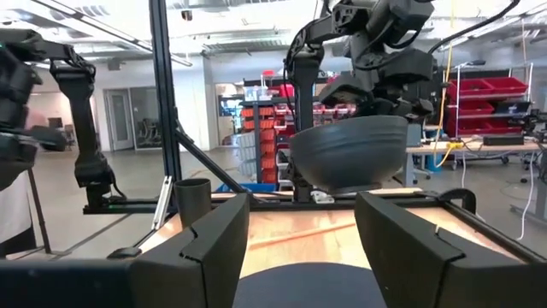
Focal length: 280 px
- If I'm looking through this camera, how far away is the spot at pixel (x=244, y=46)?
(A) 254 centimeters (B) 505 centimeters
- (B)
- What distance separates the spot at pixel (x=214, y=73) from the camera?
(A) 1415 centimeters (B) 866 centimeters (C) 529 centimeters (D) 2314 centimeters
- (C)
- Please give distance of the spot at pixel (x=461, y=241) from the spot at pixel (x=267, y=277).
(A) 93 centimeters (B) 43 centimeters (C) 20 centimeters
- (B)
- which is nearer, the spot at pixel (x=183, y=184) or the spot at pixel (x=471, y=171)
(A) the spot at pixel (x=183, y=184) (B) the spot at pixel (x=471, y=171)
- (A)
